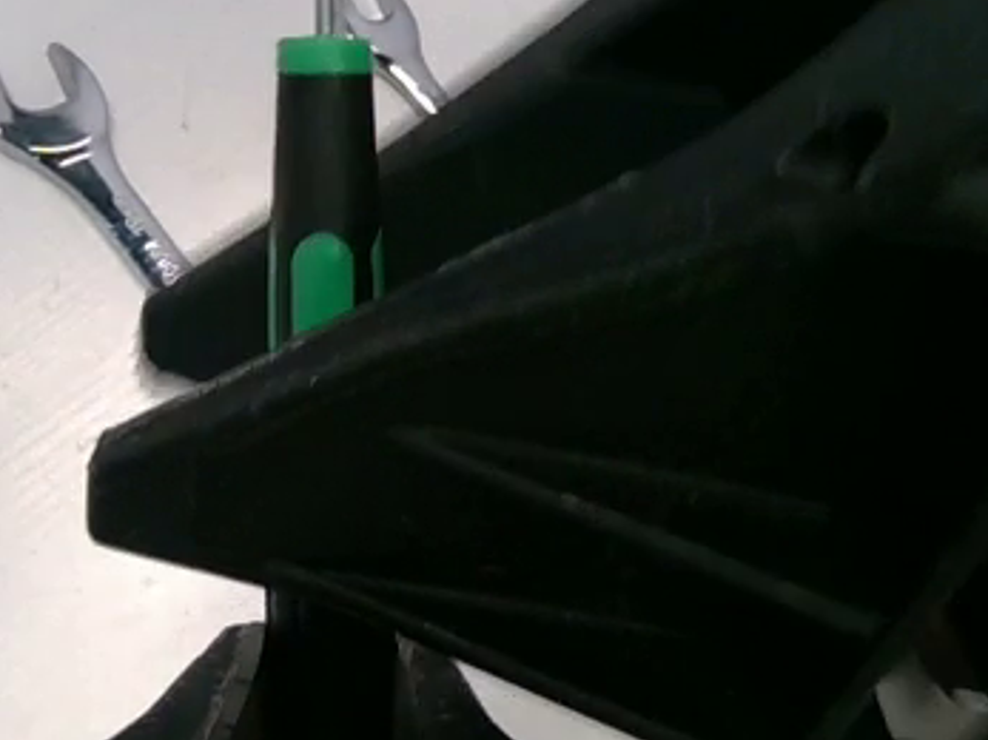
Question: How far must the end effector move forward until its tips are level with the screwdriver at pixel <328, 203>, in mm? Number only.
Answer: 18

